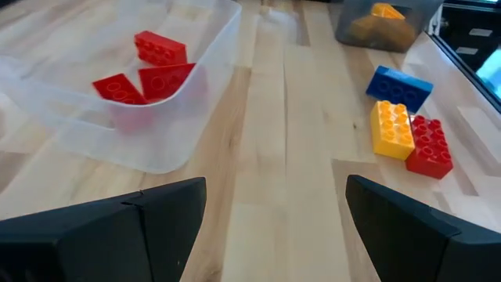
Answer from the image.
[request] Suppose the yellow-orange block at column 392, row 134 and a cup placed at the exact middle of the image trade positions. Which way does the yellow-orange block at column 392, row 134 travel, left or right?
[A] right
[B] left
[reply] B
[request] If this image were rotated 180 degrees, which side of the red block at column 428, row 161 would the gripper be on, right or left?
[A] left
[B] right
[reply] B
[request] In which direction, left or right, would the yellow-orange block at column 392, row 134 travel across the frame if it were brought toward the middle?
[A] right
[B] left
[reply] B
